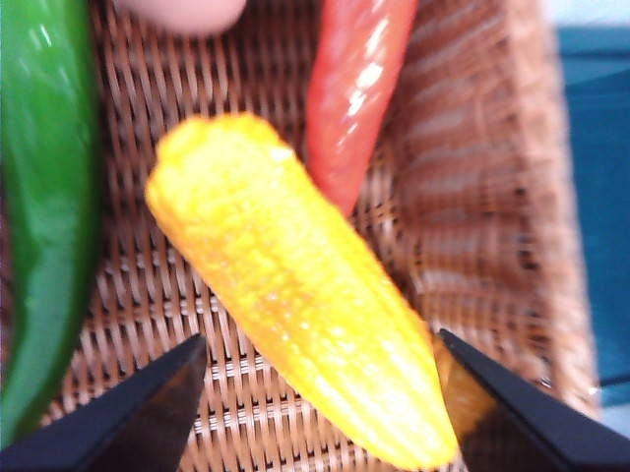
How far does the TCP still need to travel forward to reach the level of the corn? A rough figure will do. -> 5 mm
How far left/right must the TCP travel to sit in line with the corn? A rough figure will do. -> left by 9 mm
